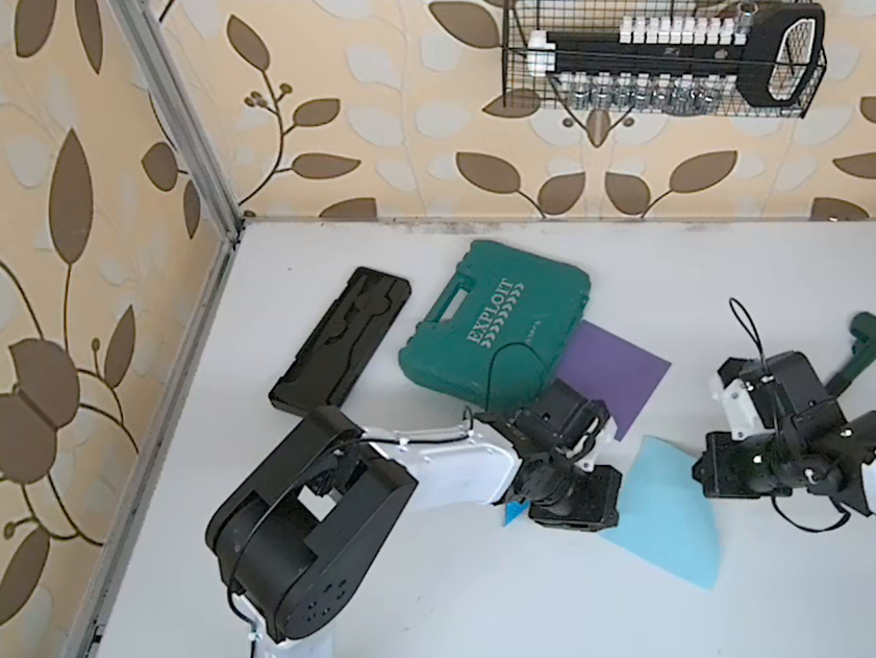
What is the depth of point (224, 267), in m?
1.25
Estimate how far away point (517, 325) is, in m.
1.04
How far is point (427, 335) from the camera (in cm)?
103.9
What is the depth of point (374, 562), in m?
0.53
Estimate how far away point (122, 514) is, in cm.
97.7
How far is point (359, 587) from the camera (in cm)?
52.5
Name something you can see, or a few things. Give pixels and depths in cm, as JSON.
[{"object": "green plastic tool case", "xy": [499, 332], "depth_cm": 102.9}, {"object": "black foam tool tray", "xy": [327, 369], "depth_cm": 103.7}, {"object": "purple square paper", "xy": [601, 365], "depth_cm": 109.5}]
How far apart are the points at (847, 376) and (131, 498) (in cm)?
95.0
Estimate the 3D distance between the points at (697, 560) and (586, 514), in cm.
15.7
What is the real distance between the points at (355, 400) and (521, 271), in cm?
29.6
